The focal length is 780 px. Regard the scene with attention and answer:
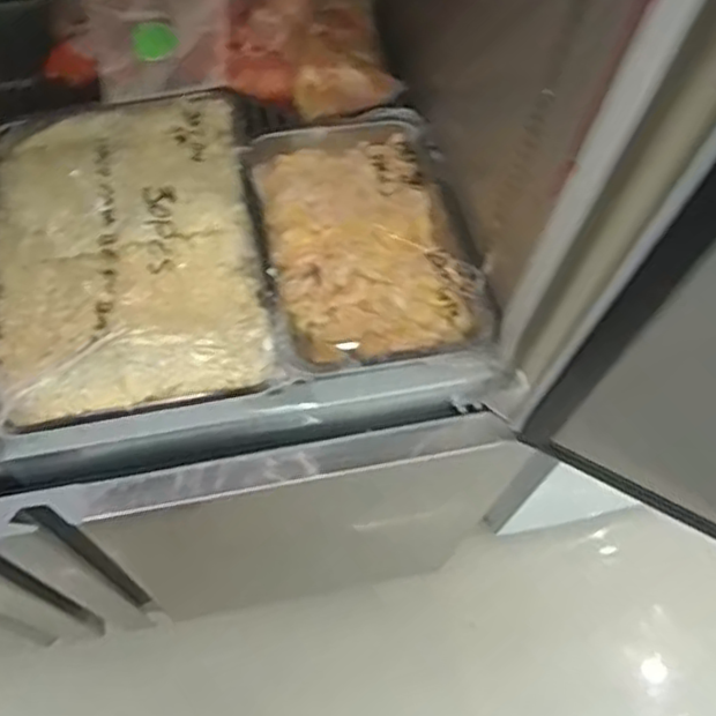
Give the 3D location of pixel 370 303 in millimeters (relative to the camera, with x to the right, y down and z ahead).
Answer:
(12, -55, 775)

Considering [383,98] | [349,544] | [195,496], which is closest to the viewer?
[195,496]

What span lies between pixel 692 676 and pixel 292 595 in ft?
2.522

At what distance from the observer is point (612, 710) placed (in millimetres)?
1610

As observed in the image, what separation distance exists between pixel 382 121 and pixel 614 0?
0.429m

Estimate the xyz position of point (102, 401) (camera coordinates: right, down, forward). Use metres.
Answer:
(-0.229, 0.039, 0.690)

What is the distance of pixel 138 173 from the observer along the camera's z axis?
77.8 cm

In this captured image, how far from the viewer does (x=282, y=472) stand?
2.643 feet

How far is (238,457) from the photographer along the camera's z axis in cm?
81.4

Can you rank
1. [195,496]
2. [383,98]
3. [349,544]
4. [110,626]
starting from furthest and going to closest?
[349,544]
[110,626]
[383,98]
[195,496]

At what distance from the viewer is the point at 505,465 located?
148.1cm

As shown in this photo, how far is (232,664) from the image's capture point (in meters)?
1.445

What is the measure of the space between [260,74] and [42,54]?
0.278 metres

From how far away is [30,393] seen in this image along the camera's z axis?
0.684 m

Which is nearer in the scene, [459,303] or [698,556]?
[459,303]

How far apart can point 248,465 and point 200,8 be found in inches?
19.73

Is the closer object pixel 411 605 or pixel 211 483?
pixel 211 483

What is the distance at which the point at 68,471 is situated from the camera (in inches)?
30.50

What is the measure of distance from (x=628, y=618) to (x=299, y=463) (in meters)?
1.121

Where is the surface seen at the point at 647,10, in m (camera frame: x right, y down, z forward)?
(0.158, -0.190, 0.423)

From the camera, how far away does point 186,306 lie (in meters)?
0.756

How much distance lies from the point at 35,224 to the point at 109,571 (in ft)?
2.723

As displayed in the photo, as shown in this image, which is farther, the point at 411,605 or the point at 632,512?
the point at 632,512
